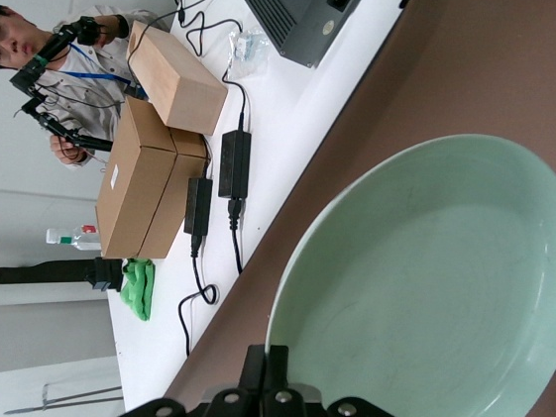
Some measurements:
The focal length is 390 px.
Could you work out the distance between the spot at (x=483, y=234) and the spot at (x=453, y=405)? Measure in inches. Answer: 3.7
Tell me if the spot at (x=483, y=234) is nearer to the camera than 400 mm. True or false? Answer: true
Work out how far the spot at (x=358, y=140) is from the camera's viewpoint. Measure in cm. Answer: 42.8
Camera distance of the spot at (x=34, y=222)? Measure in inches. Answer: 85.7
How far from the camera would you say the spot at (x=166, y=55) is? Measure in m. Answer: 0.743
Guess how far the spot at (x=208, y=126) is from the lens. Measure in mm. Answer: 719
